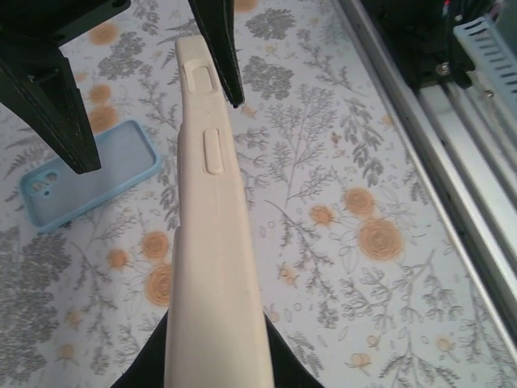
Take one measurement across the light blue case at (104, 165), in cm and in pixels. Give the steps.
Actual size: about 15.1 cm
Edge pixels: (27, 209), (149, 141)
Size in the image = sqrt((149 - 27)^2 + (209 - 141)^2) = 140 px
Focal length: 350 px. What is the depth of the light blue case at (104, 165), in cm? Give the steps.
Distance from the camera = focal length * actual size / size in the image = 350 * 15.1 / 140 = 37.8 cm
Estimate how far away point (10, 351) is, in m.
0.320
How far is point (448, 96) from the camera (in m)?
0.377
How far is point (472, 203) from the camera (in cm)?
32.2
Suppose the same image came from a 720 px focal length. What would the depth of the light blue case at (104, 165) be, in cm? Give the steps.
Distance from the camera = focal length * actual size / size in the image = 720 * 15.1 / 140 = 77.7 cm
